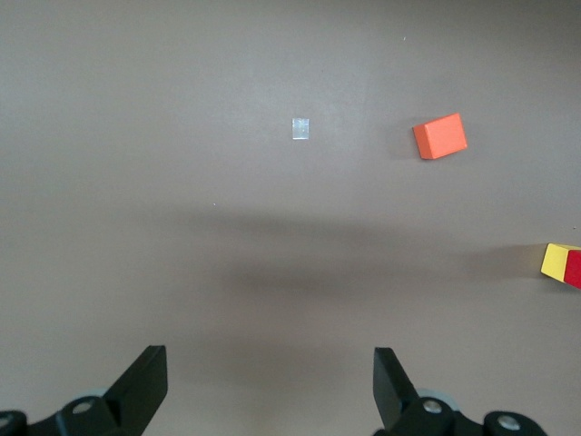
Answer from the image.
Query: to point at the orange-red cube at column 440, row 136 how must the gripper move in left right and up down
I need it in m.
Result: 0.211 right, 0.150 up
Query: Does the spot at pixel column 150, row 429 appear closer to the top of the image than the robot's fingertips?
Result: no
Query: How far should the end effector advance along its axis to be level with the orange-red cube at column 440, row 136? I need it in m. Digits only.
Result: 0.329
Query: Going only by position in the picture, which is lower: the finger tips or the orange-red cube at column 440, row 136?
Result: the finger tips
